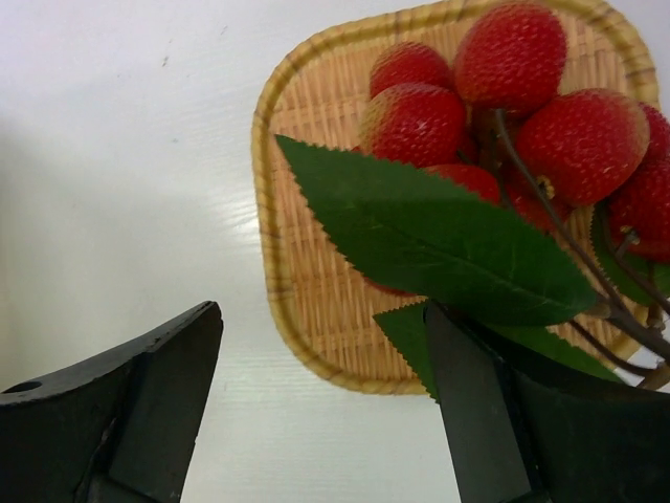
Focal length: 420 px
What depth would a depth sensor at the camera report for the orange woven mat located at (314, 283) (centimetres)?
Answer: 23.5 centimeters
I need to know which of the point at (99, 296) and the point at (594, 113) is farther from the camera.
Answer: The point at (99, 296)
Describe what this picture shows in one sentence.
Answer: A bunch of red, bumpy-skinned fruits with green leaves and brown stems lies on a woven tray on a white surface, with two dark gripper fingers at the bottom of the view.
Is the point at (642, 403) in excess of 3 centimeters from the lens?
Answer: Yes
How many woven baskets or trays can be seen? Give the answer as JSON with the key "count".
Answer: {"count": 1}
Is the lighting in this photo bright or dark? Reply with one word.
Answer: Bright
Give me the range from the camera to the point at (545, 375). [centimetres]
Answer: 7.8 centimeters
